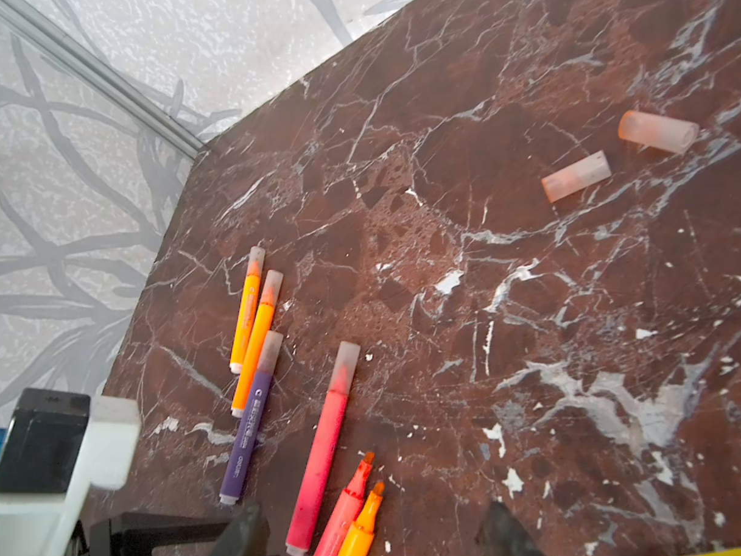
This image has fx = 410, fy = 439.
**Subtracting the camera distance of the orange pen at <271, 288> from that of the red pen at <299, 536>, is the result positive or negative?
A. negative
B. positive**
A

**If the gripper moved a little to the left in this view, would it get closer to the purple pen at <263, 379>?
A. no
B. yes**
B

